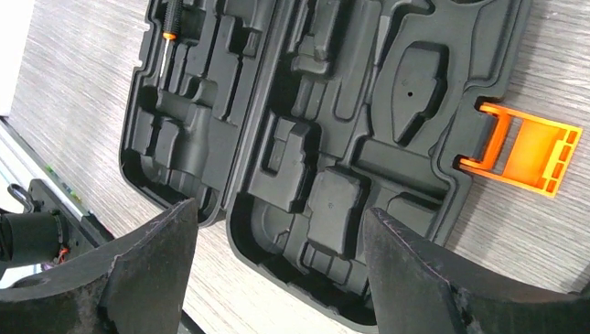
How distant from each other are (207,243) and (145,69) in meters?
0.168

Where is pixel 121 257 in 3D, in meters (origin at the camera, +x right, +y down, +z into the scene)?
(-0.040, 0.021, 0.089)

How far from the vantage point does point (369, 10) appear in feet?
0.814

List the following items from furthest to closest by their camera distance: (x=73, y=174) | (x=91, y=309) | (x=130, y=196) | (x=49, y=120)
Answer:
(x=49, y=120), (x=73, y=174), (x=130, y=196), (x=91, y=309)

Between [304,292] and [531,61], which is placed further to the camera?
[304,292]

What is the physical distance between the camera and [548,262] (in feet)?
0.672

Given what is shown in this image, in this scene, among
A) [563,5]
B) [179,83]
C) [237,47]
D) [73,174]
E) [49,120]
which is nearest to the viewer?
[563,5]

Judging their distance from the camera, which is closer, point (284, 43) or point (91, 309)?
point (91, 309)

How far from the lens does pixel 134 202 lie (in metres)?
0.412

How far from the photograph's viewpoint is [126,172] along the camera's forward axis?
0.367 meters

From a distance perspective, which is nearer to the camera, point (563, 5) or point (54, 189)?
point (563, 5)

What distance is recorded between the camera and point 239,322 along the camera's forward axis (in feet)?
1.062

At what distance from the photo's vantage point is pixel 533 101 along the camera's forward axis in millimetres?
211

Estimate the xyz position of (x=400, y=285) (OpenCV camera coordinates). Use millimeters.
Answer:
(27, 30, 101)

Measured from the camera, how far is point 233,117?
301 mm

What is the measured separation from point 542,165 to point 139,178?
31.9 cm

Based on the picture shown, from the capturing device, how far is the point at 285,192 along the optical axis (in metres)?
0.267

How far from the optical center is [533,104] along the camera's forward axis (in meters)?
0.211

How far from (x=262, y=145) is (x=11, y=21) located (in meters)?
0.575

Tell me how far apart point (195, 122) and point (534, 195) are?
0.246 meters

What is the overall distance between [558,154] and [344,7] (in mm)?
148

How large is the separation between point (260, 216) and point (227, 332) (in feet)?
0.378

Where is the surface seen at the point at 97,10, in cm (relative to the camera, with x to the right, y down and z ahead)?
(-23.8, -18.8, 46.7)
